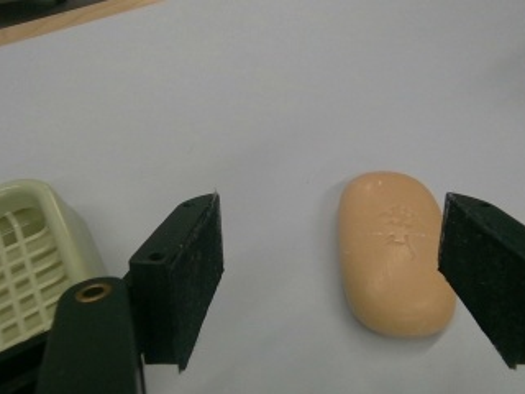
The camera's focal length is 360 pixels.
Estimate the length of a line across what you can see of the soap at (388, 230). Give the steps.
True size ≈ 8.8 cm
Edge pixels: (378, 171), (407, 337)
Size in pixels = √((407 − 378)² + (337 − 171)²) = 169 px
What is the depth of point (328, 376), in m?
0.16
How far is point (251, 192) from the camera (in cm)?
21.6
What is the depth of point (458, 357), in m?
0.16
